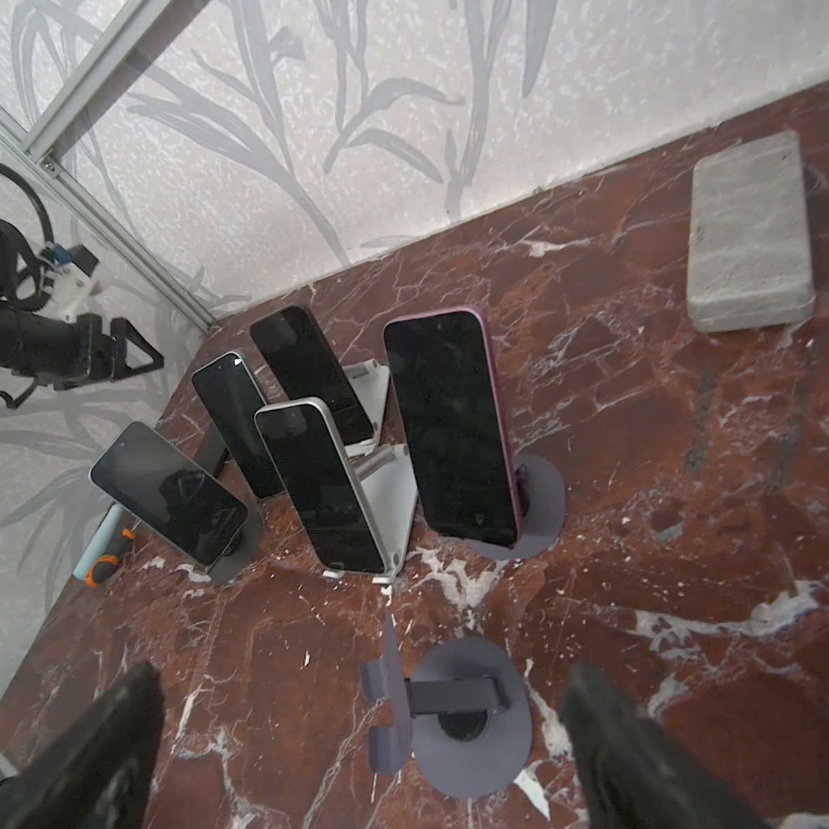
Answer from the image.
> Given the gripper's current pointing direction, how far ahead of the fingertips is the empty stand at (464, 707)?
11.4 centimeters.
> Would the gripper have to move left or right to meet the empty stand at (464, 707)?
Right.
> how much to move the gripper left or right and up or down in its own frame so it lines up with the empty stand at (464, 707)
6.1 centimeters to the right / 17.9 centimeters down.
